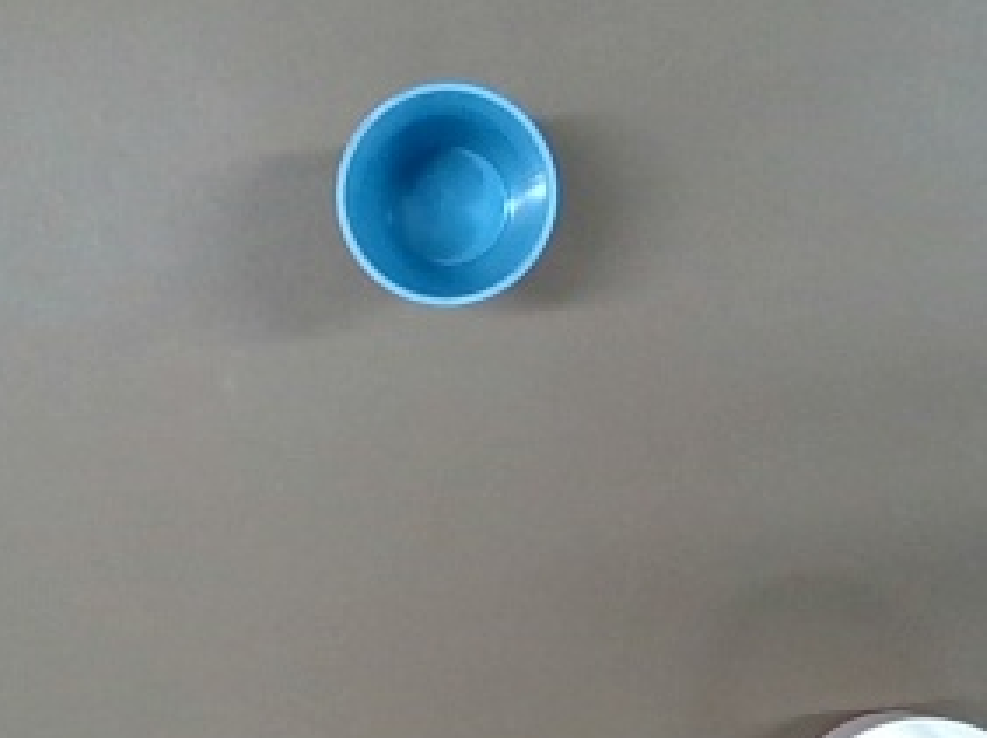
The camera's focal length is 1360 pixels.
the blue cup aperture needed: 9.0 cm
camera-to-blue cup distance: 59.2 cm
